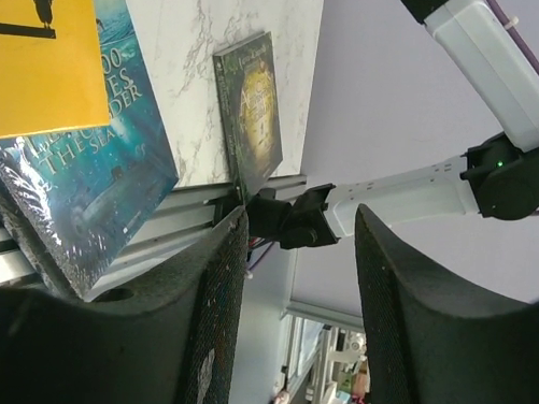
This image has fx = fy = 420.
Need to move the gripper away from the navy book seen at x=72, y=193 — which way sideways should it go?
Right
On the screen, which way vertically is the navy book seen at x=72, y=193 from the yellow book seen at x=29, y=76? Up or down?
Down
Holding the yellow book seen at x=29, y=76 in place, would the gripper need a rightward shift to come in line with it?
Nope
